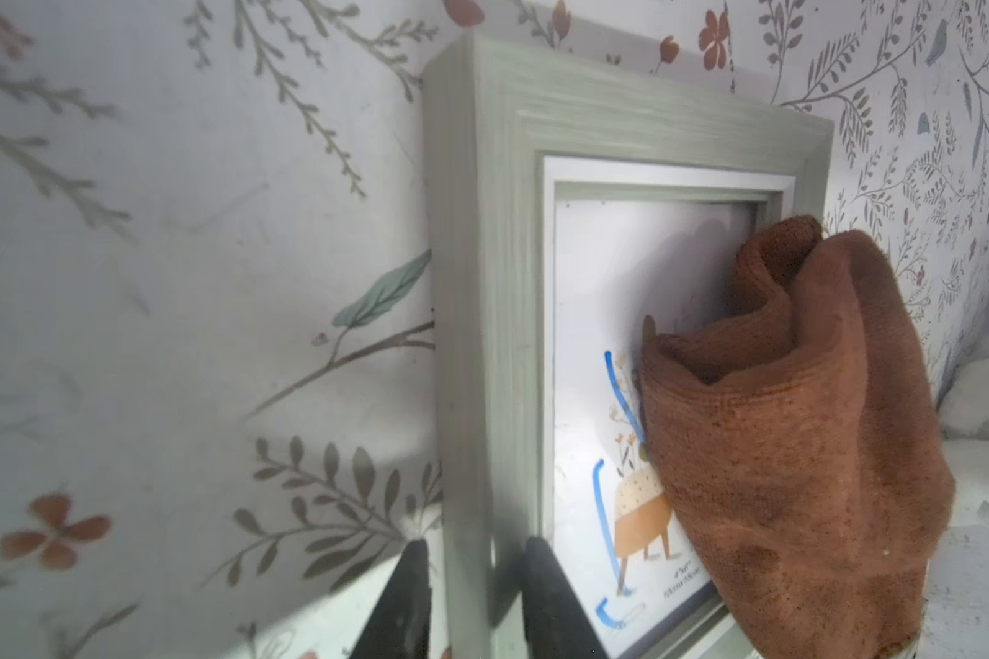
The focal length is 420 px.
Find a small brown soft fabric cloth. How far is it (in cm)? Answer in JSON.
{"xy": [793, 435], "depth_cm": 10.7}
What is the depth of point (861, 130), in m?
0.202
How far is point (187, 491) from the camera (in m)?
0.076
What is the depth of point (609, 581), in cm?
13.1
